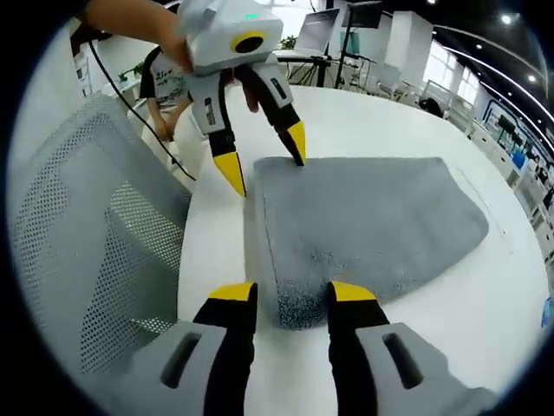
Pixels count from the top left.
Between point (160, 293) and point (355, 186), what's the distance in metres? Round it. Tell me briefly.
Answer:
0.23 m or so.
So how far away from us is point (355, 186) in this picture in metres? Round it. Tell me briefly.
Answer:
Looks like 0.20 m.
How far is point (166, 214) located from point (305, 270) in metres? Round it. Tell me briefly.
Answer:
Approximately 0.15 m.
